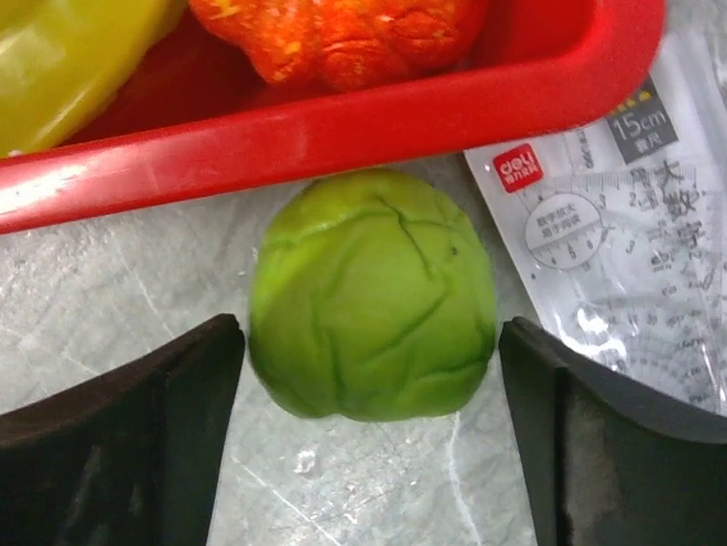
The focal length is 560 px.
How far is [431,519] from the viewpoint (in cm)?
20.2

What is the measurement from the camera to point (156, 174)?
0.334ft

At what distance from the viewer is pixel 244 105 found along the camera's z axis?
175mm

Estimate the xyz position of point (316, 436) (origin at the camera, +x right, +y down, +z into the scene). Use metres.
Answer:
(-0.016, 0.057, 0.197)

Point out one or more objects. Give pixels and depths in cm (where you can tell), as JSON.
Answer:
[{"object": "red tray", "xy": [221, 163], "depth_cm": 10.1}, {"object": "green cabbage-like toy", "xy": [372, 294], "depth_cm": 12.6}, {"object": "clear ruler pack", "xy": [633, 253]}]

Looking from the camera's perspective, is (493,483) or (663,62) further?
(493,483)

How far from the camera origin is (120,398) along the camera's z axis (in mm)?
91

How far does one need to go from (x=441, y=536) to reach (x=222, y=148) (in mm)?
166

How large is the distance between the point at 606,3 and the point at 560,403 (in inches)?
2.80

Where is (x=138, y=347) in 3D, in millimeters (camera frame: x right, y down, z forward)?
(-76, 25, 192)

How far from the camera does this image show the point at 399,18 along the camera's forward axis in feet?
0.38

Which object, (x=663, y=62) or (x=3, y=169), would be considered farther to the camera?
(x=663, y=62)

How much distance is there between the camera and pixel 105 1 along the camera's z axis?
12.2cm

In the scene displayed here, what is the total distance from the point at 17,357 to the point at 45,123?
3.92 inches

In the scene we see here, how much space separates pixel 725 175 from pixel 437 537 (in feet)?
0.53

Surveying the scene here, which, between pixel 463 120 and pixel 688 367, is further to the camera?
pixel 688 367

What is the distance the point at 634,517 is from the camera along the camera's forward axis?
6.7 centimetres

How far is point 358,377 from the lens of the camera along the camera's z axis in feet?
0.42
